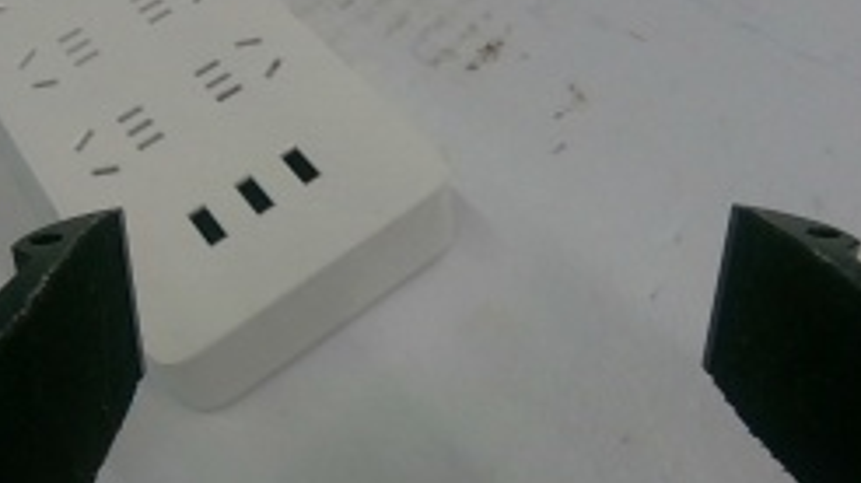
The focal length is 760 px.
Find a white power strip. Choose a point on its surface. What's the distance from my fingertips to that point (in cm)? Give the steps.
Where the fingertips would meet: pixel (423, 337), depth ≈ 11.2 cm
White power strip: pixel (187, 113), depth ≈ 20.7 cm
Ahead = object depth - fingertip depth = 20.7 - 11.2 = 9.5 cm
Right of the fingertips ≈ -5.7 cm
Down from the fingertips ≈ -5.5 cm
Distance = √(ahead² + right² + down²) = √(9.5² + (-5.7)² + (-5.5)²) = 12.4 cm
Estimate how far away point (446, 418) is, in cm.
18.7
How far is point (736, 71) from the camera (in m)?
0.228
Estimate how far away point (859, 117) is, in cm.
21.5
